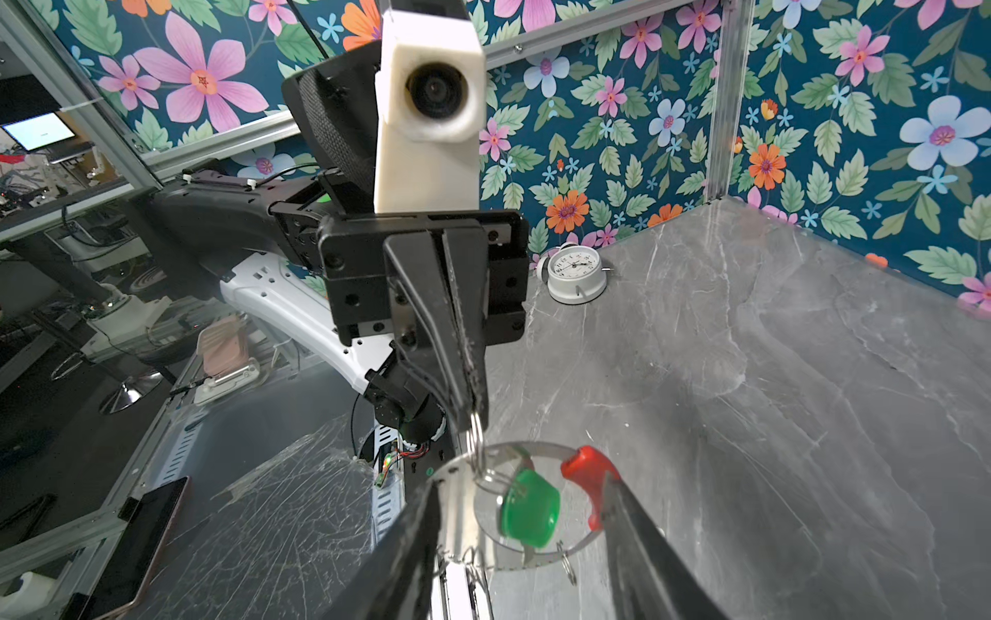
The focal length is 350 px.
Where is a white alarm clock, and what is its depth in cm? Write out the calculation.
Location: (573, 274)
Opposite edges: (549, 290), (600, 258)
Size in the image = √((600 − 549)² + (290 − 258)²) = 60 px
True size ≈ 11.2 cm
Depth = focal length × true size / size in the image = 350 × 11.2 / 60 = 65.3 cm
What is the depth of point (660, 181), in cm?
82.1
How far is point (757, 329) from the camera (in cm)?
52.5
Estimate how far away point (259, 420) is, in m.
0.618
